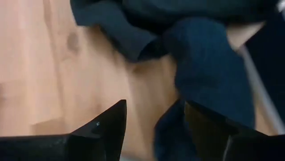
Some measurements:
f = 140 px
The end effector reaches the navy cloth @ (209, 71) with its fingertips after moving 53 mm to the right, 15 mm up and 41 mm forward.
